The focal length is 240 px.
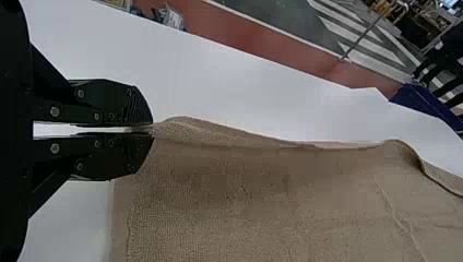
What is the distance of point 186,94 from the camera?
337 mm

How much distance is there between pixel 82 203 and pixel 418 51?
9282mm

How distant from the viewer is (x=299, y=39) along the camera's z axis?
3.166 metres

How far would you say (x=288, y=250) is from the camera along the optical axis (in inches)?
10.01

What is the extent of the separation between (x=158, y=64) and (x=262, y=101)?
17.7 cm

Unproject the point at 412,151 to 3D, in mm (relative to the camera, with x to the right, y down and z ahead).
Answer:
(378, 44, 487)

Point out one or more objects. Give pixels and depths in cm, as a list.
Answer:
- towel (262,202): 27.8 cm

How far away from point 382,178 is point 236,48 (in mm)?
2045

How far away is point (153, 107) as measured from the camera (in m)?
0.298

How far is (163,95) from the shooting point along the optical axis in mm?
317

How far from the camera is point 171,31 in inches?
16.51

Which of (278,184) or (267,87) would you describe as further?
(267,87)

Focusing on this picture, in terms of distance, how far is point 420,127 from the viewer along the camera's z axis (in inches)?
26.04

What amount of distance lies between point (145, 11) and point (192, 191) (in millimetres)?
2177

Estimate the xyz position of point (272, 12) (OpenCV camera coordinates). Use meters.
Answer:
(0.594, -1.713, 3.428)

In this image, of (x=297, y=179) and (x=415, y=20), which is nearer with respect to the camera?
(x=297, y=179)

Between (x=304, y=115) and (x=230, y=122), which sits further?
(x=304, y=115)

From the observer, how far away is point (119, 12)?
38.7 cm
